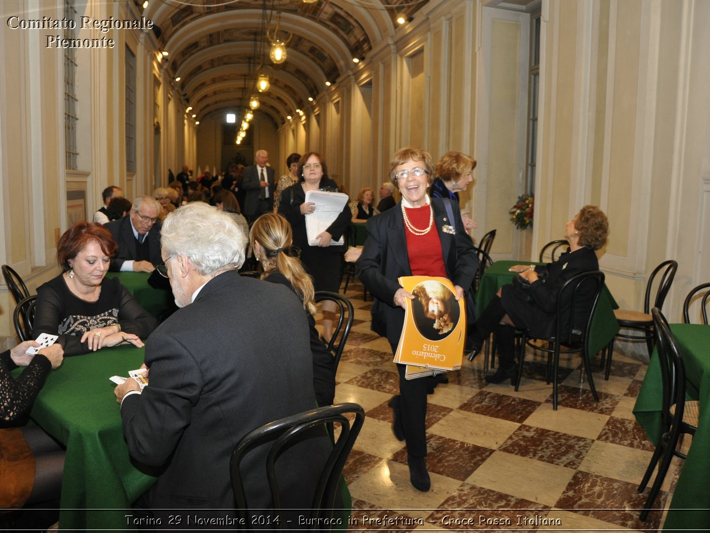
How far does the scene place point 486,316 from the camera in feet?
14.5

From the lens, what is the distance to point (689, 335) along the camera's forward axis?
2748 mm

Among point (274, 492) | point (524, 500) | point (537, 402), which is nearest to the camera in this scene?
point (274, 492)

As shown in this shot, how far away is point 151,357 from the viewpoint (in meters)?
1.42

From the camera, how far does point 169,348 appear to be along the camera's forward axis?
4.55ft

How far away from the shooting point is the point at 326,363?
260 centimetres

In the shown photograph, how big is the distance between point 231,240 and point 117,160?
7.24 metres

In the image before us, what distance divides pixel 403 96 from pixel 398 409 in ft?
29.0

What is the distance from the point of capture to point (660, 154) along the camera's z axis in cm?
491

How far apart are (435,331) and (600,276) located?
171 cm

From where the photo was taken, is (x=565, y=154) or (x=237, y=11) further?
(x=237, y=11)

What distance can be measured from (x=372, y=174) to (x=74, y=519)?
1202 cm

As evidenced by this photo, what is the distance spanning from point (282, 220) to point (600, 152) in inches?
156

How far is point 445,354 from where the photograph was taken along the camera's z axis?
8.84ft

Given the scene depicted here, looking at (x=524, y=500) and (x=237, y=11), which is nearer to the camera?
(x=524, y=500)

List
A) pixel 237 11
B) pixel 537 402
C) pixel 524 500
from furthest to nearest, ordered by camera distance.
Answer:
1. pixel 237 11
2. pixel 537 402
3. pixel 524 500

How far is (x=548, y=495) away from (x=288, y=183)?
418 centimetres

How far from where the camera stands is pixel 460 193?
8.16 metres

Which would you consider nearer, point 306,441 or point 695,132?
point 306,441

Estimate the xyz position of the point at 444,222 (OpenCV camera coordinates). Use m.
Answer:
(0.43, -0.21, 2.91)

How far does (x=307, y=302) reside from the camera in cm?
258

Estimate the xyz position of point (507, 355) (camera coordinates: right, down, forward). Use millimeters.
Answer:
(1121, 651, 4409)

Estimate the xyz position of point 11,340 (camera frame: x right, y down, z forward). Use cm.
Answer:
(-222, 48, 383)
